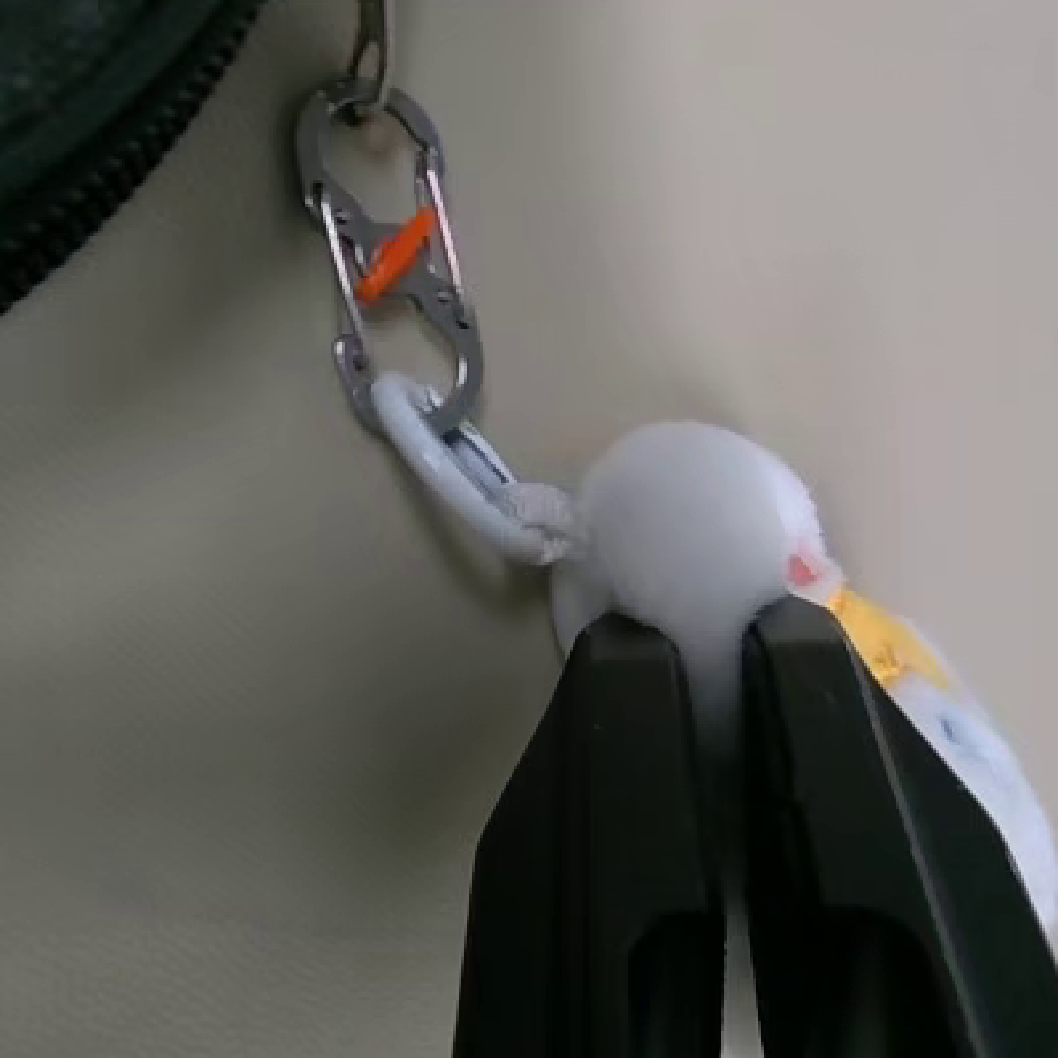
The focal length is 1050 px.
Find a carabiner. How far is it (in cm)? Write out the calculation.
Location: (422, 266)
Edges: (334, 268), (454, 244)
Span in pixels = sqrt((454 - 334)^2 + (268 - 244)^2) = 122 px
Real span: about 1.2 cm
Depth = focal length * real span / span in pixels = 1050 * 1.2 / 122 = 10.3 cm
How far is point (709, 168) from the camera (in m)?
0.126
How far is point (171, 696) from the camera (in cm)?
9.1
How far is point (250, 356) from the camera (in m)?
0.095
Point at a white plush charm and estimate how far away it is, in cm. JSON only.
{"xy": [698, 526], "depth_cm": 9.1}
